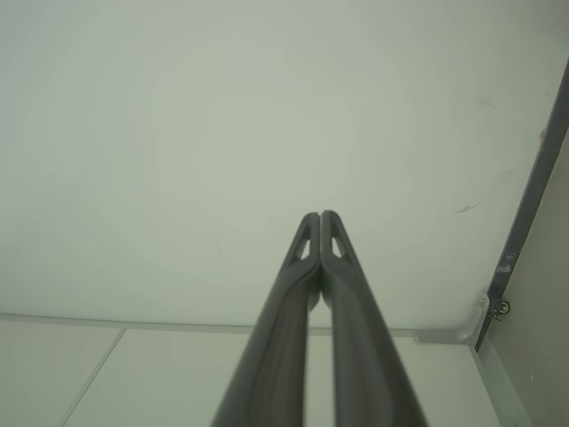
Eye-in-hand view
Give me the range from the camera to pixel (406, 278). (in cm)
I'd estimate 91.1 centimetres.
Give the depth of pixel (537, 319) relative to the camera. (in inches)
The depth is 28.4 inches.
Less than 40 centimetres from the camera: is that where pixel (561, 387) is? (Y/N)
N
